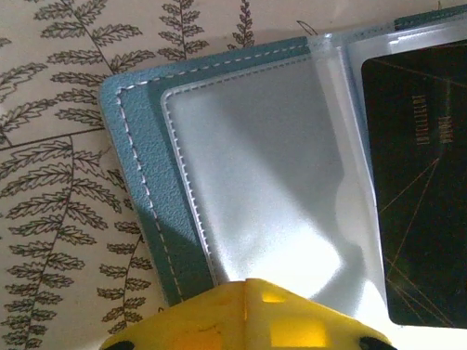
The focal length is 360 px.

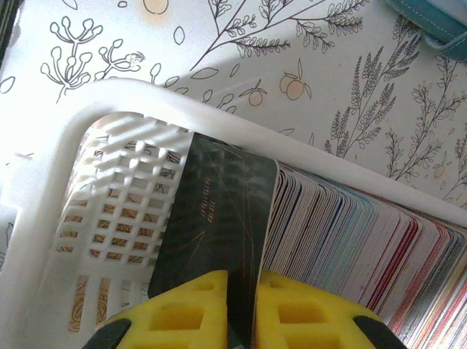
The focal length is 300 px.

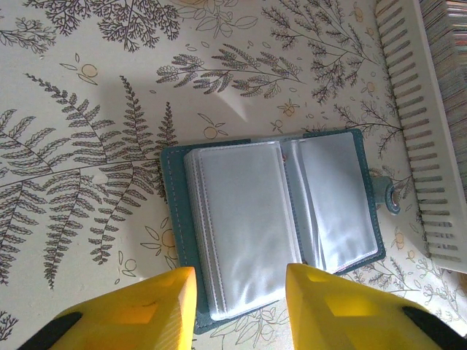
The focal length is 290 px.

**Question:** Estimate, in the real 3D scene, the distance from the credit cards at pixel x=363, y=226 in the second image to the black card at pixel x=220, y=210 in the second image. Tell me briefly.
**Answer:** Around 2.0 inches, point to point.

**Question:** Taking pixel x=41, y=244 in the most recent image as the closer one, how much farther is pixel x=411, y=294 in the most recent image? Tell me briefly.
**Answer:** Just about 4.2 inches.

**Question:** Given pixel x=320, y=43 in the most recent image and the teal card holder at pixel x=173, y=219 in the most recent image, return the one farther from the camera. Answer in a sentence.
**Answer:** That's pixel x=320, y=43 in the most recent image.

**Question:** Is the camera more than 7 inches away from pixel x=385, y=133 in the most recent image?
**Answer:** Yes.

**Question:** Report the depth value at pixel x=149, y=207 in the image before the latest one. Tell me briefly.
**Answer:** 5.0 inches, roughly.

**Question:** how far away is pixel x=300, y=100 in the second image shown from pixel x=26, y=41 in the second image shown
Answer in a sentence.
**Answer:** The distance is about 4.4 inches.

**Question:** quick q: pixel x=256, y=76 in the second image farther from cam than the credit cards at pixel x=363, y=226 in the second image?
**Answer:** Yes.

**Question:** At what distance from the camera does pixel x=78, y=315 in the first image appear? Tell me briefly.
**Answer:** Looks like 3.2 inches.

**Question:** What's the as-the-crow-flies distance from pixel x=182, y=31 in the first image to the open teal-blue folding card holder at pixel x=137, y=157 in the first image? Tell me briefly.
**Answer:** 1.4 inches

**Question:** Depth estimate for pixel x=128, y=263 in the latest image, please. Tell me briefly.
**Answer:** Roughly 5.8 inches.

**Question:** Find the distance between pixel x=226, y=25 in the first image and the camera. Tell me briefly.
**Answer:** Looks like 3.8 inches.

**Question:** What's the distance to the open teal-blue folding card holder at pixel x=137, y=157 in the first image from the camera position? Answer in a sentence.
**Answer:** That's 3.2 inches.

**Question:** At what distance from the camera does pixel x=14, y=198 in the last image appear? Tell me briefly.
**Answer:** 5.1 inches or so.

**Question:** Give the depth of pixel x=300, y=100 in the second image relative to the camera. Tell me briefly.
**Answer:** Close to 5.6 inches.

